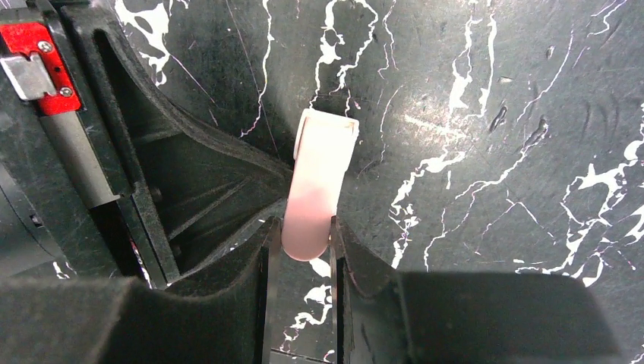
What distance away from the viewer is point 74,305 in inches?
1.26

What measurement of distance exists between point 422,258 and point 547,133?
100mm

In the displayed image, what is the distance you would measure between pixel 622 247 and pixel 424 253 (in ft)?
0.362

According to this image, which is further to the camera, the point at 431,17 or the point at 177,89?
the point at 177,89

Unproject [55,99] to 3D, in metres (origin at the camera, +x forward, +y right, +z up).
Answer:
(0.077, -0.063, 0.020)

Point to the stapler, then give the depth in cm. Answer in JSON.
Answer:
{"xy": [319, 174], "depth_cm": 14.6}

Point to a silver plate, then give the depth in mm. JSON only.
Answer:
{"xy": [23, 76], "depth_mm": 70}

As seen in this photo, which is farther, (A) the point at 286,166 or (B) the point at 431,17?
(A) the point at 286,166

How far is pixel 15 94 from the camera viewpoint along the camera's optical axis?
0.232 ft

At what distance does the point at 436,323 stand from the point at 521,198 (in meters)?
0.180

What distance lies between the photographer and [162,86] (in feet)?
0.583

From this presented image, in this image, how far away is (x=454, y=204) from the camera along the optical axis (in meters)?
0.189

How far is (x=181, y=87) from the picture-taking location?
0.177 meters

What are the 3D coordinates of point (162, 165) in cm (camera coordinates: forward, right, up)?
(11.8, -5.8, 0.7)

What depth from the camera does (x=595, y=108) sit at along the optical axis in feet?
0.503

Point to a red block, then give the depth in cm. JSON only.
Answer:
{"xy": [26, 36], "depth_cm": 7.0}

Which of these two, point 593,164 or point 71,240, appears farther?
point 593,164

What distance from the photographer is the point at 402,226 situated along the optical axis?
0.661 feet

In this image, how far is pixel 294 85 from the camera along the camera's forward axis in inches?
6.61

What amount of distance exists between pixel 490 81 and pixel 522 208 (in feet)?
0.253
